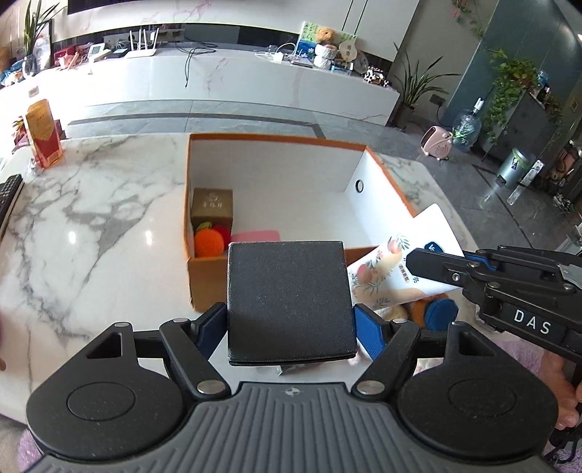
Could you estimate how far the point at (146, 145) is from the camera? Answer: 19.3in
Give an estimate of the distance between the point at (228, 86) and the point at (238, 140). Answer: 55.9in
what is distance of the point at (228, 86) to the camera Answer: 58.0in
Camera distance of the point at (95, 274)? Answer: 12.0in
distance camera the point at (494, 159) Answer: 91.8in
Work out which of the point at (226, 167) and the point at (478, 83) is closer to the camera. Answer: the point at (226, 167)
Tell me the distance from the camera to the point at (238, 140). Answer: 14.7in
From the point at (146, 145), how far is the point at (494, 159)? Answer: 128.5in
